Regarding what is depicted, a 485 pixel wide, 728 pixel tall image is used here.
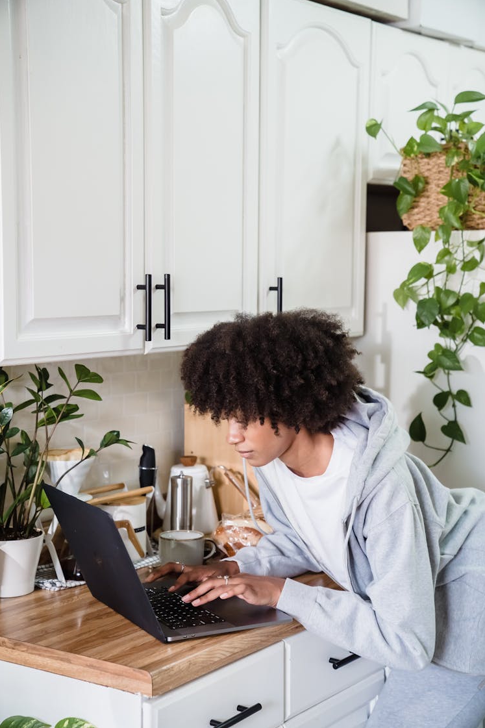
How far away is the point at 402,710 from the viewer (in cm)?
185

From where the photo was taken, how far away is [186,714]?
1484mm

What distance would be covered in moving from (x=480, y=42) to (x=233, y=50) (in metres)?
0.98

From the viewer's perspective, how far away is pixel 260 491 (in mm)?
1963

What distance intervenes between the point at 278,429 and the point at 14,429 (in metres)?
0.56

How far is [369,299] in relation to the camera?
254 centimetres

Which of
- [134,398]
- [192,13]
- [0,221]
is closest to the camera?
[0,221]

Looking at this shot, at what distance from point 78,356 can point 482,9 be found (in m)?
1.69

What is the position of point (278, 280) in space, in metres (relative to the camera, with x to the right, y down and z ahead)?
(0.09, -0.21, 2.17)

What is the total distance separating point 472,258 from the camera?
227 cm

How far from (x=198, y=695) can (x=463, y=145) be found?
1.49 metres

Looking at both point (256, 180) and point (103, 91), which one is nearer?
point (103, 91)

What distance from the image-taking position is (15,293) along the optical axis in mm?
1624

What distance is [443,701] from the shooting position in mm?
1832

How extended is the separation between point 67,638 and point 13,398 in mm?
681

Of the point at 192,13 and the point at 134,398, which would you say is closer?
the point at 192,13

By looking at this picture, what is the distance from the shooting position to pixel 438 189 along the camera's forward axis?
7.55ft

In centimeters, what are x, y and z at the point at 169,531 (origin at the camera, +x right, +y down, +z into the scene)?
(-18, 41, 214)

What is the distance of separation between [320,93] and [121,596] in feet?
4.44

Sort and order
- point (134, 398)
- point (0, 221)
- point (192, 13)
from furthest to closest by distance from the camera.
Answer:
point (134, 398), point (192, 13), point (0, 221)

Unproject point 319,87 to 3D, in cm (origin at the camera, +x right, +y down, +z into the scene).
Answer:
(20, -71, 225)

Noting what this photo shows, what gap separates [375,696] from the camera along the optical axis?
1.93m

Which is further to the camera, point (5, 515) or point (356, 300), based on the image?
point (356, 300)
